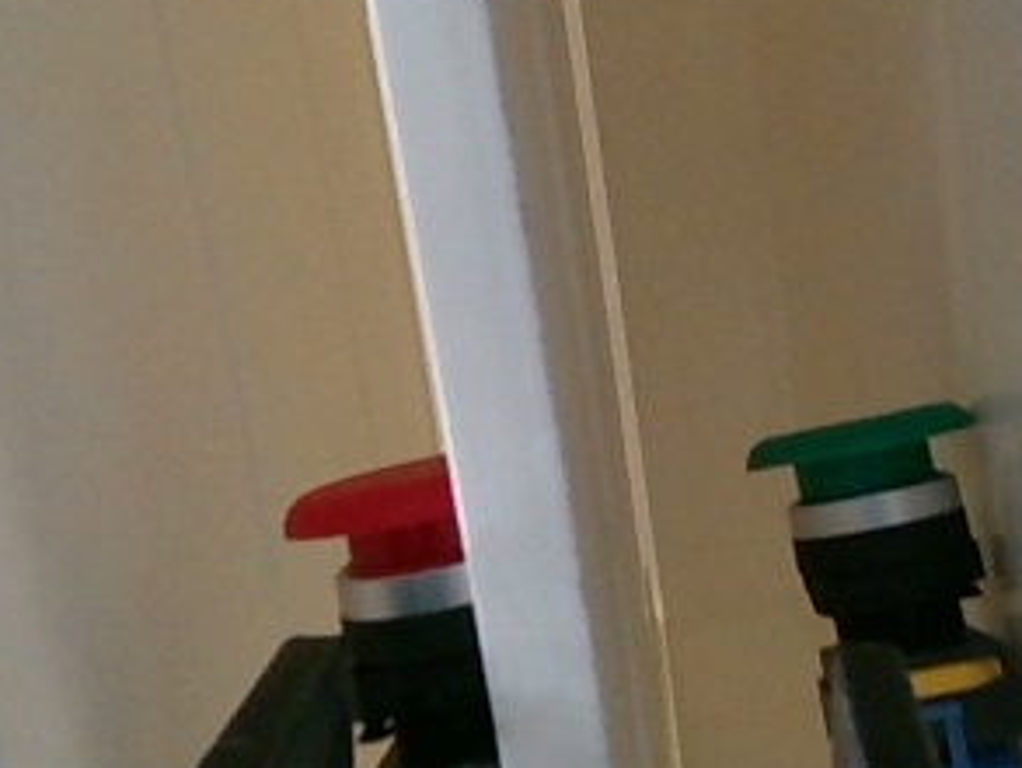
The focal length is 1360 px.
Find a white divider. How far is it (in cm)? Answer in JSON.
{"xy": [486, 298], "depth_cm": 13.7}
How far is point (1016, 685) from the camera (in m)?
0.208
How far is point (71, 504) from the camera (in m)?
0.166
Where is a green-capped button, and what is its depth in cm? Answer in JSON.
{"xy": [863, 448], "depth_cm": 21.7}
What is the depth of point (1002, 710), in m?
0.207
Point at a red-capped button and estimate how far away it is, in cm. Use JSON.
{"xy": [381, 518], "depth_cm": 17.8}
